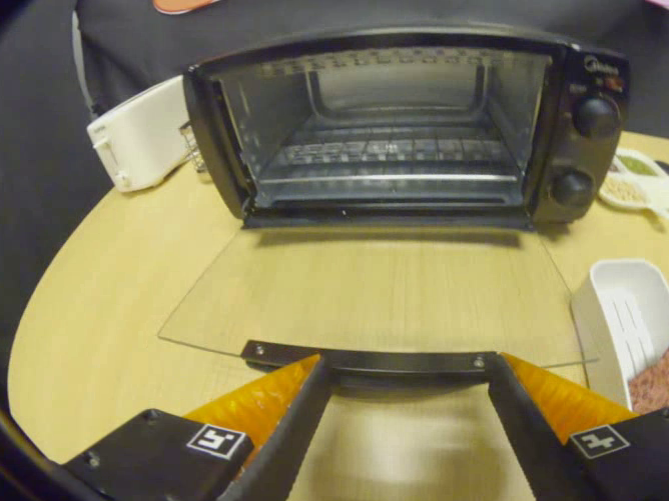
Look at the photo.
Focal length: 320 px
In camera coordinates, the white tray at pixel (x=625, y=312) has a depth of 16.6 centimetres.
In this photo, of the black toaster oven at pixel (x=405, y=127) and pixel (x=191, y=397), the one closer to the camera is pixel (x=191, y=397).
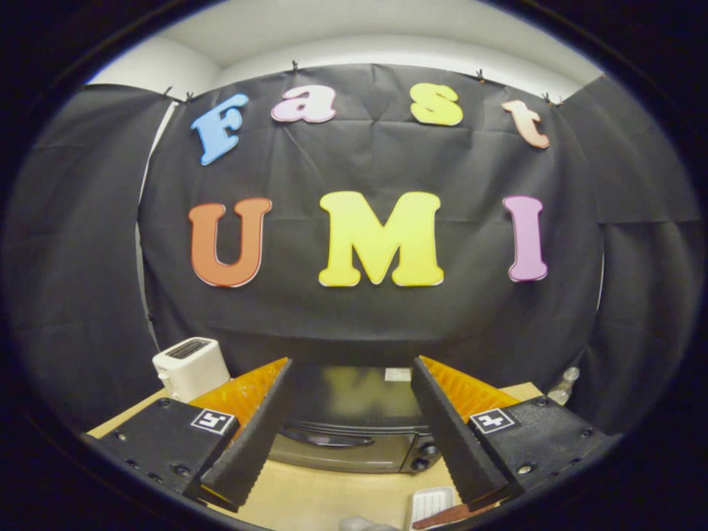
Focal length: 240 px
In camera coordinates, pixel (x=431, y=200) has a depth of 66.2 centimetres.
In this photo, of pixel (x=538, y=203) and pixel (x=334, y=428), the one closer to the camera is pixel (x=334, y=428).
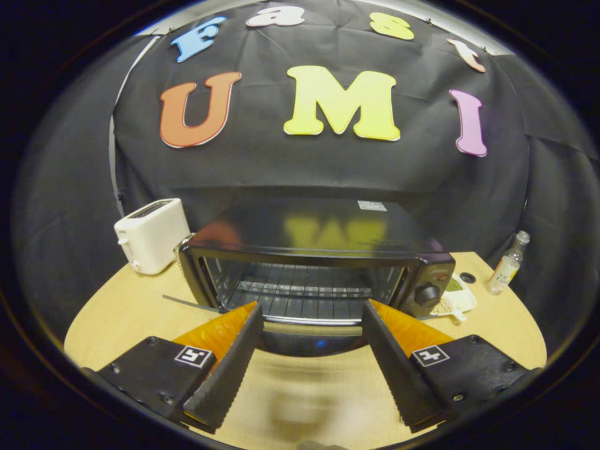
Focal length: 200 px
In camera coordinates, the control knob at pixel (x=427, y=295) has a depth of 19.1 centimetres.
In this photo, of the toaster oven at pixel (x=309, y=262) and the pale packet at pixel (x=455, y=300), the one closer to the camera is the toaster oven.
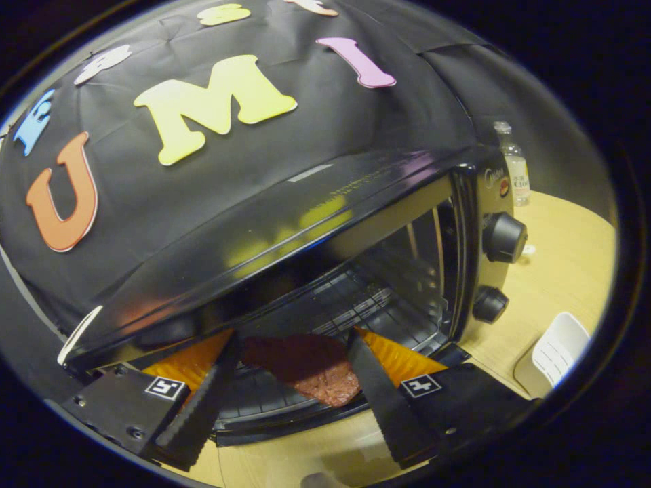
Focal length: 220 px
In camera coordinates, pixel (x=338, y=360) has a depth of 14.3 centimetres.
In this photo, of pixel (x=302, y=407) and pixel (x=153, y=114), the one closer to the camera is pixel (x=302, y=407).
